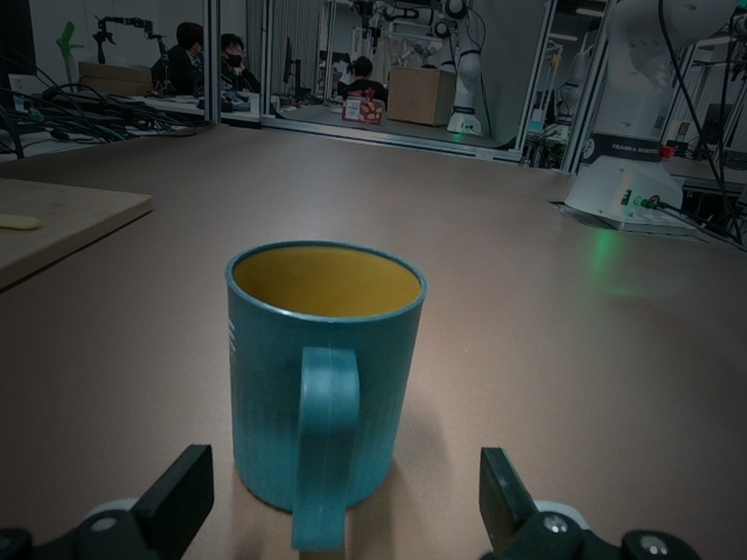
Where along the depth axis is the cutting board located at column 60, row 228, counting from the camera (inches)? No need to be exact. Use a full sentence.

The camera sees the cutting board located at column 60, row 228 at a depth of 16 inches.

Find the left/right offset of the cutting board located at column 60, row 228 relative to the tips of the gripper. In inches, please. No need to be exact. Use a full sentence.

For the fingers to line up with the cutting board located at column 60, row 228, the hand should shift 11 inches left.

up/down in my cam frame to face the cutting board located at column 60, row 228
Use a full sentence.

To point straight at the cutting board located at column 60, row 228, the robot's hand shifts in its camera picture up.

